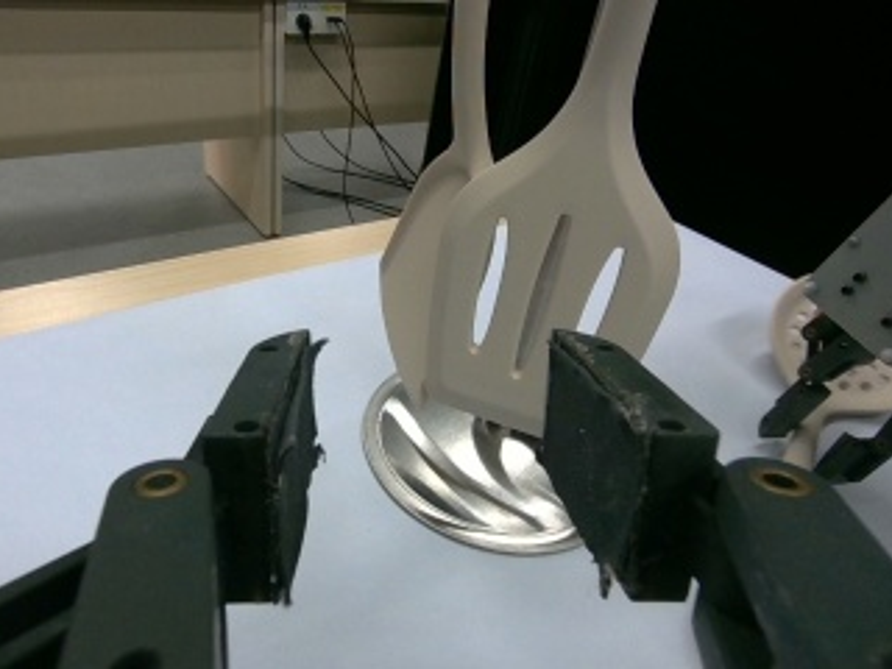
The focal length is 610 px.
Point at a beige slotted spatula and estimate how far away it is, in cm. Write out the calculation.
Pixel: (567, 193)
Endpoints: (476, 179), (677, 246)
Apparent size = √((677 − 476)² + (246 − 179)²) = 212 px
Actual size ≈ 6.6 cm
Distance from the camera = focal length × actual size ÷ apparent size = 610 × 6.6 ÷ 212 = 19.0 cm
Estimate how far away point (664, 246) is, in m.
0.186
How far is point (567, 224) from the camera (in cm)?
19.2
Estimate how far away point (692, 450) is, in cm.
7.1
